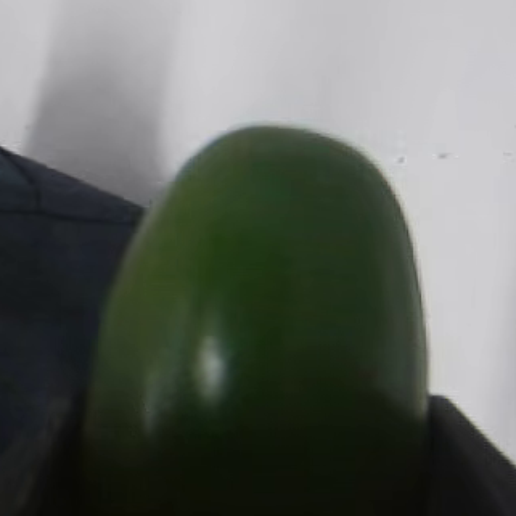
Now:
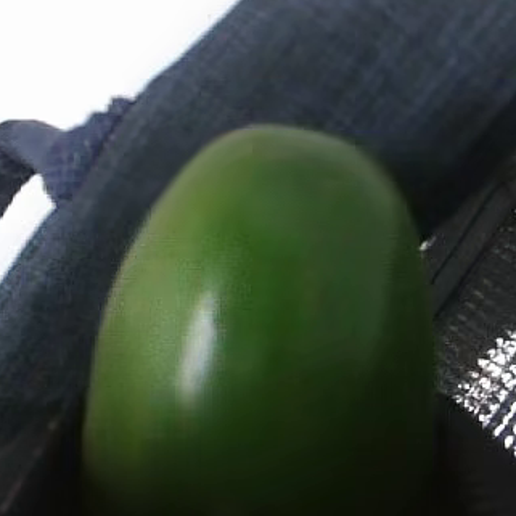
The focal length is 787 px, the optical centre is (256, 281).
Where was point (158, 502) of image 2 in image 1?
moved
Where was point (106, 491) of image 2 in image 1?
on the gripper
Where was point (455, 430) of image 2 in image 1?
on the gripper
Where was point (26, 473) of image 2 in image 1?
on the gripper
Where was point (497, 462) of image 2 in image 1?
on the gripper
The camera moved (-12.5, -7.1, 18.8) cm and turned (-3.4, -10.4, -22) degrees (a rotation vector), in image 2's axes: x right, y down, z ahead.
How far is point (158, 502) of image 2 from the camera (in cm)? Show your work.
In image 1: it moved, so can't triangulate
Depth ≈ 8.8 cm
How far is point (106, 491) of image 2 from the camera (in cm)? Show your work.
In image 1: it moves with the camera, so can't triangulate
Depth ≈ 9.3 cm
